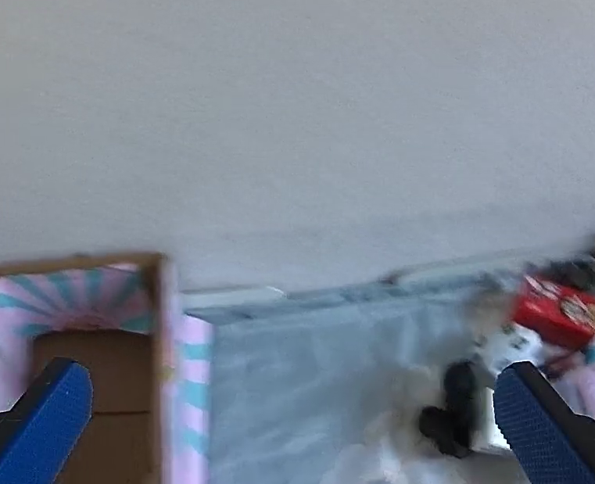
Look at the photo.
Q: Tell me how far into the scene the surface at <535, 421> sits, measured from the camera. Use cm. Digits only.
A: 8.4
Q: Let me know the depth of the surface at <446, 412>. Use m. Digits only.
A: 0.377
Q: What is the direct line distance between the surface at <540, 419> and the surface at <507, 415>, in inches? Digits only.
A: 0.6
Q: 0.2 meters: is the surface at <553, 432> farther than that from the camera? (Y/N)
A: N
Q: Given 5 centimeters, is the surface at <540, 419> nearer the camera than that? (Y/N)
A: N
